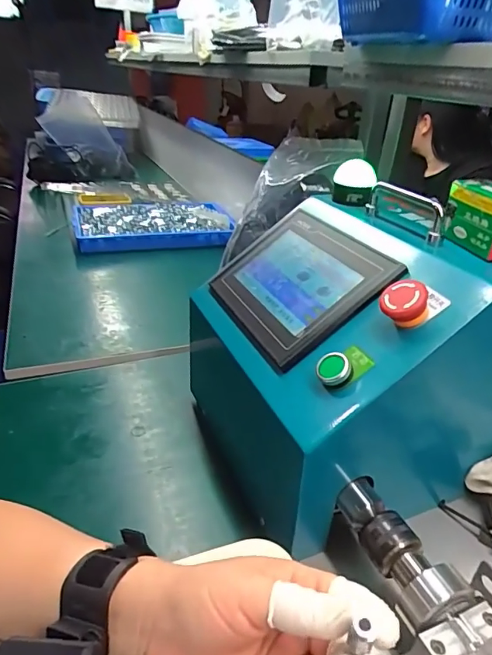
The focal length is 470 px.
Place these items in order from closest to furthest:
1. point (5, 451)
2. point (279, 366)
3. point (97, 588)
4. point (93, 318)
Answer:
point (97, 588), point (279, 366), point (5, 451), point (93, 318)

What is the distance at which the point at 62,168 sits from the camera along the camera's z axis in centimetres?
188.4

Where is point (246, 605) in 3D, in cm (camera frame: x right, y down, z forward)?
(0.0, 13.6, 22.8)

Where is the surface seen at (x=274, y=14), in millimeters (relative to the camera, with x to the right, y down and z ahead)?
(51, -563, 836)

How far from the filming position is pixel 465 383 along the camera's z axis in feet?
1.700

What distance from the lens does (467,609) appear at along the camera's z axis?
32.7 cm

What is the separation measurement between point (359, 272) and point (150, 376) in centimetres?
39.2

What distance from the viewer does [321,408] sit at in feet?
1.284

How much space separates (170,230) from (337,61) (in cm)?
65.0

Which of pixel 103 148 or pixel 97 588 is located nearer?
pixel 97 588

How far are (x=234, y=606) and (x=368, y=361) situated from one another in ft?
0.719

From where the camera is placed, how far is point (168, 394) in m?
0.681

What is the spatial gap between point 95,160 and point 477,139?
4.766 feet

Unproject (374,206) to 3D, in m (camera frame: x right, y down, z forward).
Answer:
(0.144, -0.135, 0.518)

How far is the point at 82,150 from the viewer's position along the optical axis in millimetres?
1923

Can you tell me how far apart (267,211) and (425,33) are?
1.459 feet

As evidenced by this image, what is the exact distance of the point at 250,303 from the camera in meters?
0.510

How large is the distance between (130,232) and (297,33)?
0.590m

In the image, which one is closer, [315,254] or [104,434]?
[315,254]

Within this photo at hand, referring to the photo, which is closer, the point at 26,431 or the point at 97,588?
the point at 97,588

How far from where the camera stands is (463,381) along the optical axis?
1.700ft

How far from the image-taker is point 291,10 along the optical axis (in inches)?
31.00

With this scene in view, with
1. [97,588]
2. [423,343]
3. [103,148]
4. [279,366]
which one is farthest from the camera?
[103,148]
